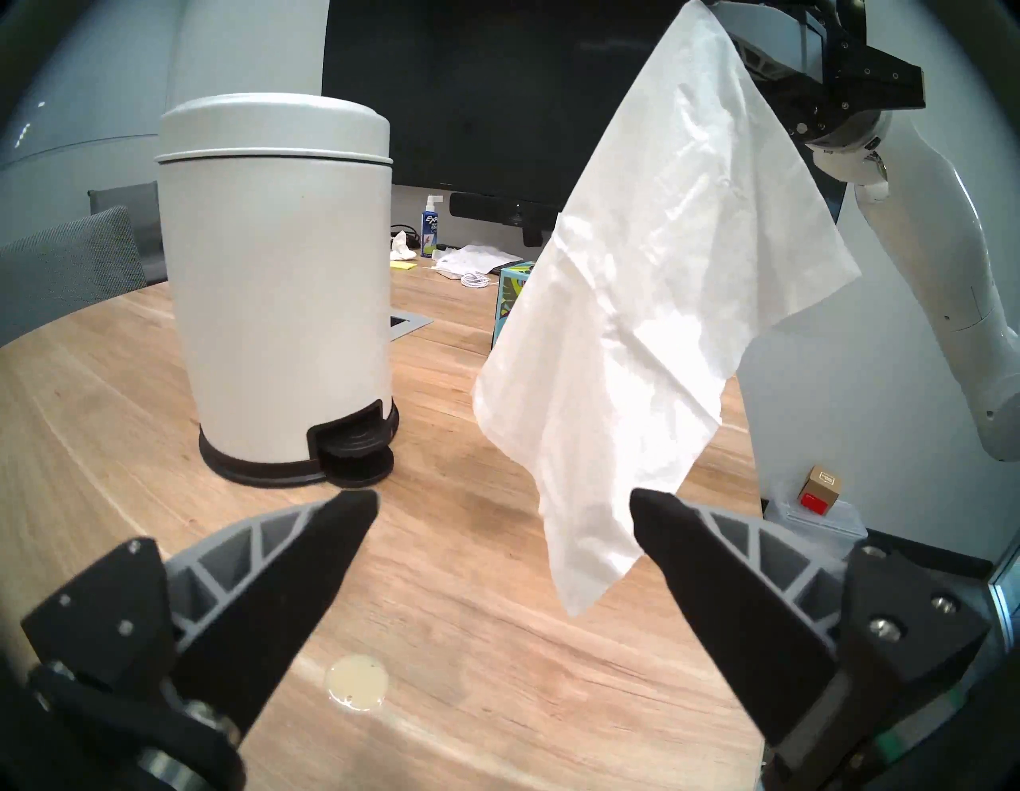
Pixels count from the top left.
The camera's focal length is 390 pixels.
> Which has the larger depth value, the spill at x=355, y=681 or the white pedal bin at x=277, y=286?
The white pedal bin
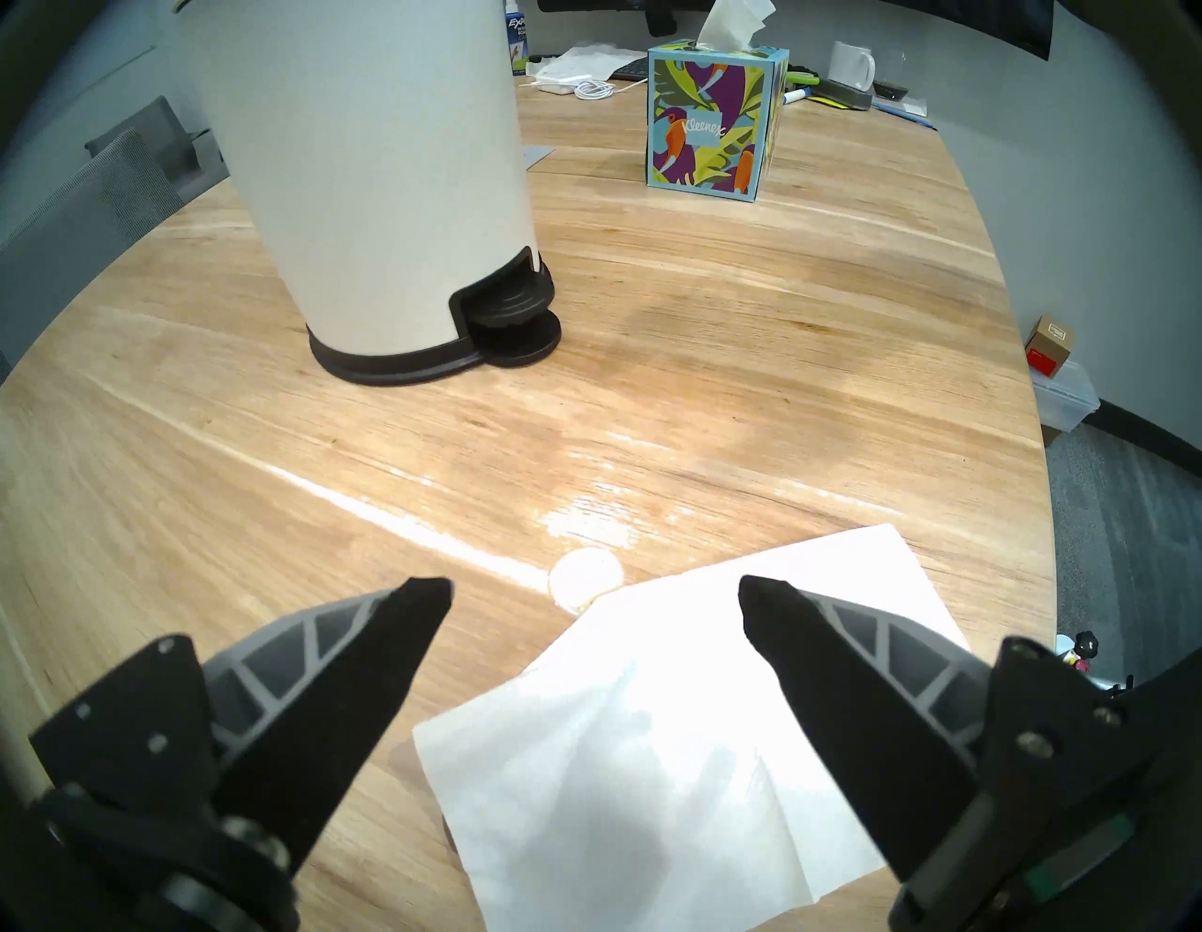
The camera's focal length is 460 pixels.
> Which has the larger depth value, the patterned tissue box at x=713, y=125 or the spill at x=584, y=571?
The patterned tissue box
